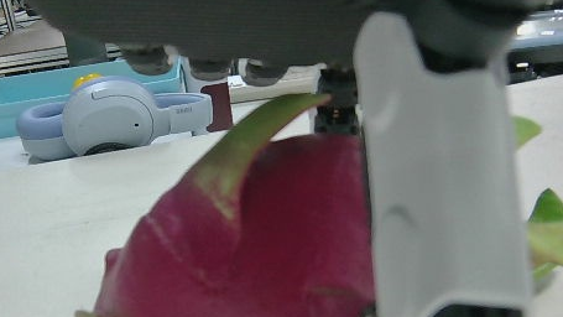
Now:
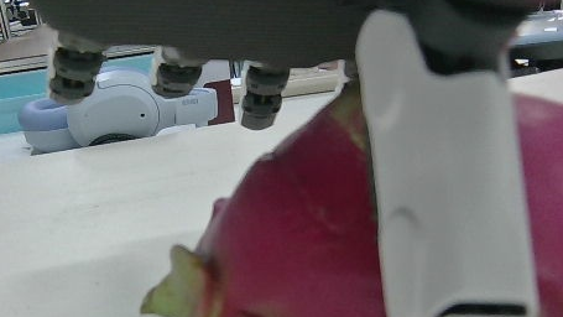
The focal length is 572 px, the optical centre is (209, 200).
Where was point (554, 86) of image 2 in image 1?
[544, 95]
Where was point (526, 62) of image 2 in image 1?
[525, 66]
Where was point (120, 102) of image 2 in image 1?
[114, 112]
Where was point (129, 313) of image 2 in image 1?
out of view
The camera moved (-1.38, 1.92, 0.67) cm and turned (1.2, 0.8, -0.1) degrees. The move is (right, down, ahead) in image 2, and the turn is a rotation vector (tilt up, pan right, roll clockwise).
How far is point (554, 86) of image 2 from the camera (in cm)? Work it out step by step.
In image 1: (544, 95)
Lens distortion: small
Without the rotation = (544, 95) rotated by (-1.2, -0.8, 0.1) degrees = (532, 109)
Shift in y = 109 - 86 = 23 px
Pixels from centre = 109 - 200 = -91 px
Depth = (focal length × move down - pixels from centre × move ahead) / shift = (572 × 1.92 - (-91) × 0.67) / 23 = (1098.24 - (-60.97)) / 23 = 1159.21 / 23 = 50.4 cm
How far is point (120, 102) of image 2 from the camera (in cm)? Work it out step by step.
In image 1: (114, 112)
Lens distortion: small
Without the rotation = (114, 112) rotated by (-1.2, -0.8, 0.1) degrees = (106, 124)
Shift in y = 124 - 102 = 22 px
Pixels from centre = 124 - 200 = -76 px
Depth = (focal length × move down - pixels from centre × move ahead) / shift = (572 × 1.92 - (-76) × 0.67) / 22 = (1098.24 - (-50.92)) / 22 = 1149.16 / 22 = 52.2 cm
